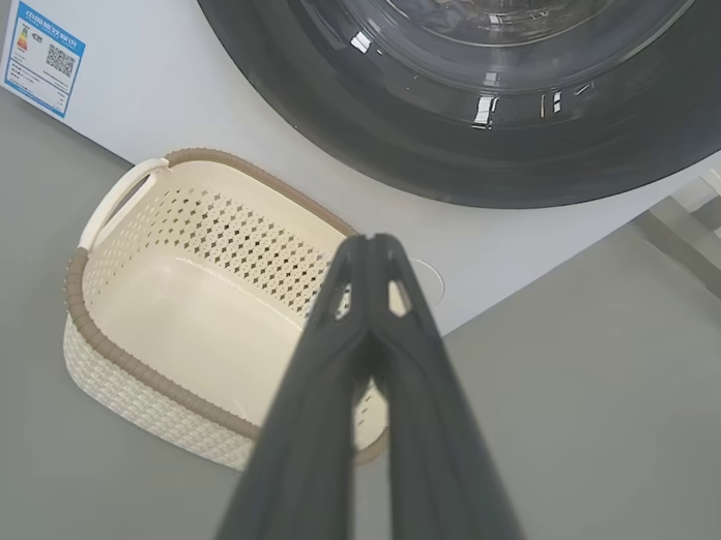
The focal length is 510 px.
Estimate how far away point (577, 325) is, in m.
1.005
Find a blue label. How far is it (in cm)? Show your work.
Location: (42, 59)
Endpoints: (8, 50), (78, 71)
Apparent size = sqrt((78 - 8)^2 + (71 - 50)^2) = 73 px
Real size: about 7.6 cm
Distance = focal length * real size / apparent size = 510 * 7.6 / 73 = 53.1 cm
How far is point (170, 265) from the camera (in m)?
0.558
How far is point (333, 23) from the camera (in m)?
0.408
